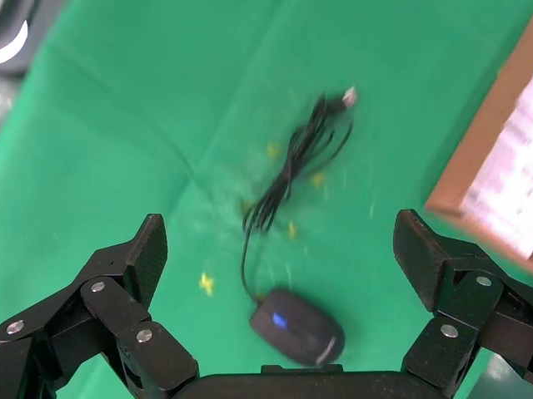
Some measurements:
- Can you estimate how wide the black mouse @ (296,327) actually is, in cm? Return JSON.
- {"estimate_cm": 5.6}
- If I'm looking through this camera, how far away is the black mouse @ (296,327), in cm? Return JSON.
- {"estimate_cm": 35.8}
